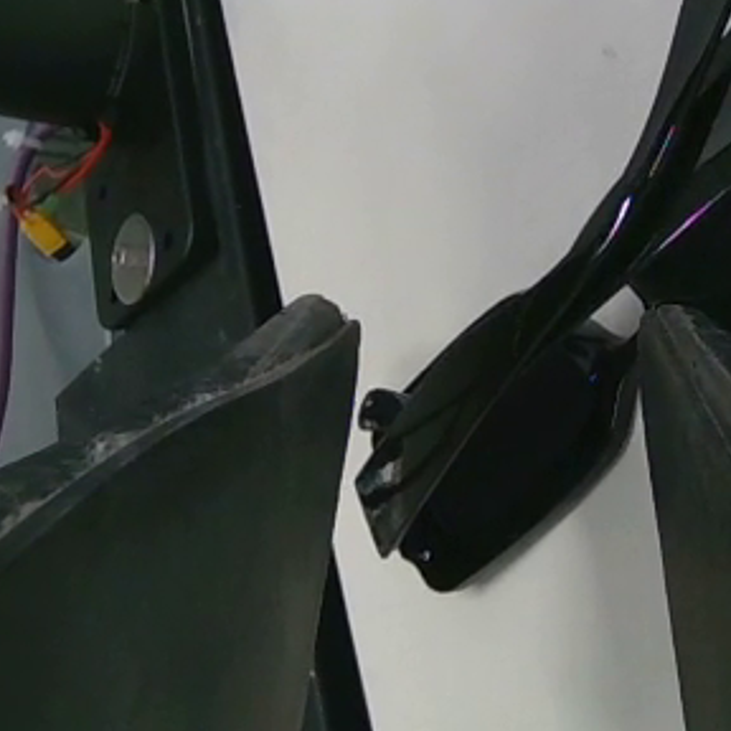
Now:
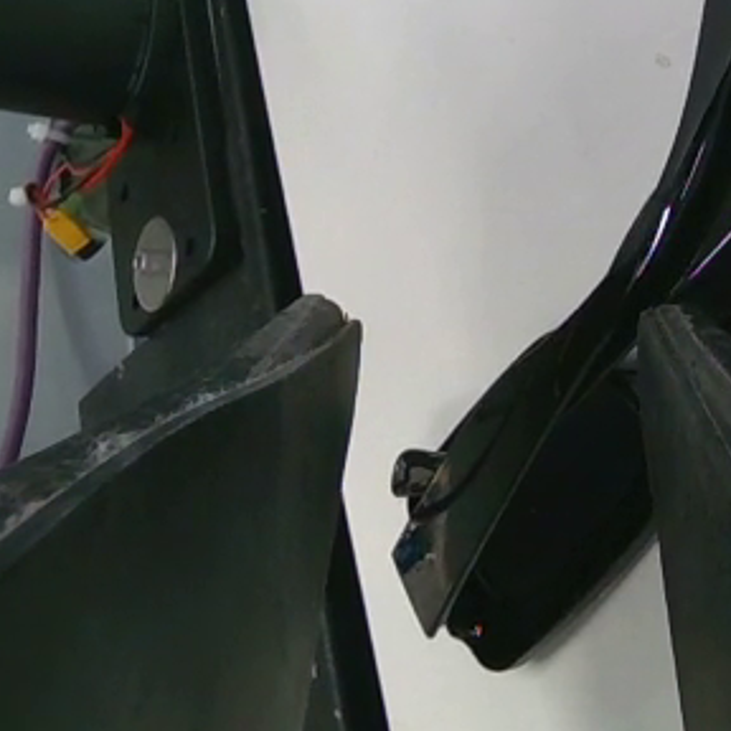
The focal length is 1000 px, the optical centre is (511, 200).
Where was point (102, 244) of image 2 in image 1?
[79, 245]
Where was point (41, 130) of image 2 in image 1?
[17, 137]
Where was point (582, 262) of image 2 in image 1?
[539, 236]
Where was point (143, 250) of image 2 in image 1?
[121, 245]
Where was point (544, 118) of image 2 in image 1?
[503, 107]
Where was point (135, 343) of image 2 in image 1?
[113, 337]
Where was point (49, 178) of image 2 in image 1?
[27, 181]
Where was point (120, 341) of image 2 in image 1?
[98, 336]
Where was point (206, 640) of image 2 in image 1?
on the gripper
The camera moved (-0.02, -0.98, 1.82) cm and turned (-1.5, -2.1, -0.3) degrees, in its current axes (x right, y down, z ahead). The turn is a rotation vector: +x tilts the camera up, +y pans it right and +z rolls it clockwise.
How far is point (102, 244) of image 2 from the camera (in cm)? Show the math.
Match in image 1: (79, 245)
Lens distortion: small
With the camera's turn undone = (79, 245) rotated by (1.5, 2.1, 0.3) degrees = (122, 216)
Disparity in y = 216 − 244 = -28 px
Pixels from centre = 216 − 200 = 16 px
Depth = (focal length × move down − pixels from centre × move ahead) ÷ disparity = (1000 × (-0.98) − 16 × 1.82) ÷ (-28) = (-980 − 29.12) ÷ (-28) = -1009.12 ÷ (-28) = 36.0 cm
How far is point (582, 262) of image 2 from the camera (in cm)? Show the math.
Match in image 1: (539, 236)
Lens distortion: small
With the camera's turn undone = (539, 236) rotated by (1.5, 2.1, 0.3) degrees = (576, 210)
Disparity in y = 210 − 262 = -52 px
Pixels from centre = 210 − 200 = 10 px
Depth = (focal length × move down − pixels from centre × move ahead) ÷ disparity = (1000 × (-0.98) − 10 × 1.82) ÷ (-52) = (-980 − 18.2) ÷ (-52) = -998.2 ÷ (-52) = 19.2 cm
